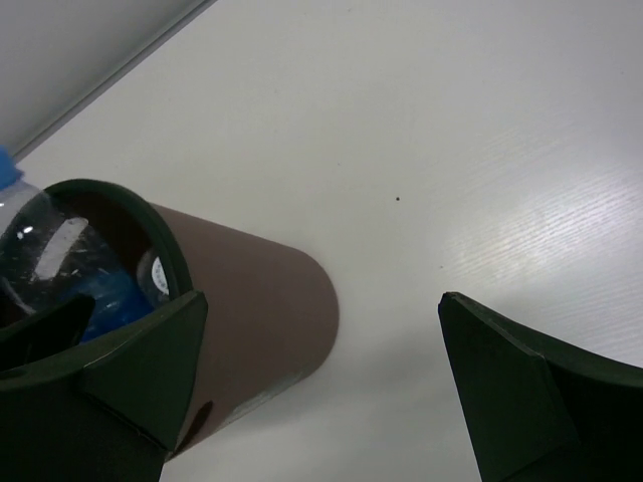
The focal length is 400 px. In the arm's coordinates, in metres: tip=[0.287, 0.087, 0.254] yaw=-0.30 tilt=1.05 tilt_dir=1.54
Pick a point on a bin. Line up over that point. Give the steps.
Bin: at (252, 321)
Going straight down, the gripper lands at: (438, 300)
Gap right in the image ≈ -0.091 m
Gap up in the image ≈ -0.013 m
Image right, in the arm's axes = (cos(yaw), sin(yaw)) = (cos(-0.30), sin(-0.30)) = (0.955, -0.296)
Image up, in the arm's axes = (-sin(yaw), cos(yaw)) = (0.296, 0.955)
Move = gap right * image right + gap up * image up = -0.091 * (0.955, -0.296) + (-0.013) * (0.296, 0.955) = (-0.091, 0.015) m
Goal = tip + move = (0.287, 0.087) + (-0.091, 0.015) = (0.196, 0.102) m
Distance to move = sqrt((-0.091)^2 + 0.015^2) = 0.092 m
Lined up before moving (within 0.02 m)? 0.092 >= 0.02, so no
